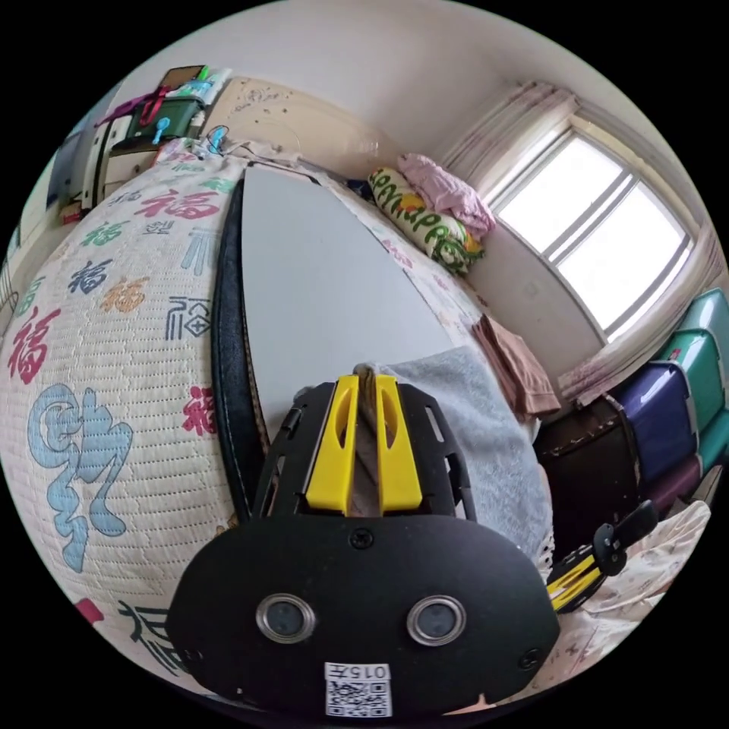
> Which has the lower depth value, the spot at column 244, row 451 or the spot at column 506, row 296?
The spot at column 244, row 451 sits closer.
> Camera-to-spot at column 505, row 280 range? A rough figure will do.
The camera is 120 centimetres from the spot at column 505, row 280.
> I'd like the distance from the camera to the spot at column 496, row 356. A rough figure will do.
Depth: 63 centimetres.
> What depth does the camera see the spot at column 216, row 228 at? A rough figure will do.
28 centimetres, roughly.
